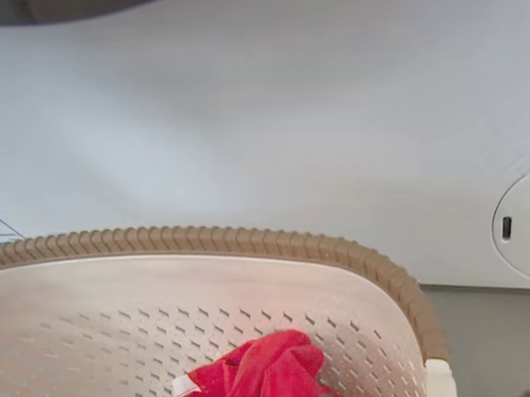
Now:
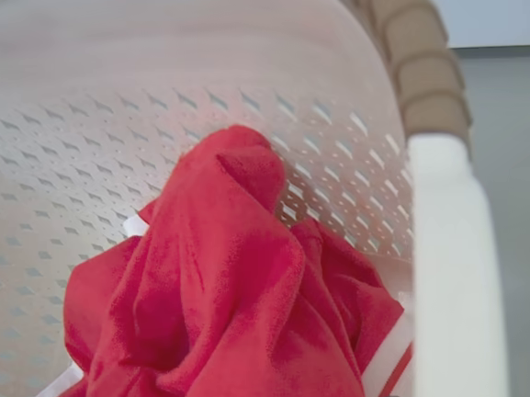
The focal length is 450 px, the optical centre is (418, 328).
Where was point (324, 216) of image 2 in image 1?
[332, 381]
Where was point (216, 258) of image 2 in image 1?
out of view
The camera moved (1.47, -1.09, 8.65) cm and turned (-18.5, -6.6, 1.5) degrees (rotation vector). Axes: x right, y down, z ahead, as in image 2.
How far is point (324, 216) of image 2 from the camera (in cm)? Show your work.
In image 1: (332, 381)
Lens distortion: small
Without the rotation = (332, 381) rotated by (18.5, 6.6, -1.5) degrees = (384, 236)
Parallax in x = 384 − 324 = 60 px
Pixels from centre = 384 − 418 = -34 px
Depth = (focal length × move right − pixels from centre × move ahead) / parallax = (450 × 1.47 − (-34) × 8.65) / 60 = (661.5 − (-294.1)) / 60 = 955.6 / 60 = 15.9 cm
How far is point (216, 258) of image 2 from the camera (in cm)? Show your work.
In image 1: out of view, so can't triangulate
Depth by eye ≈ 10.5 cm
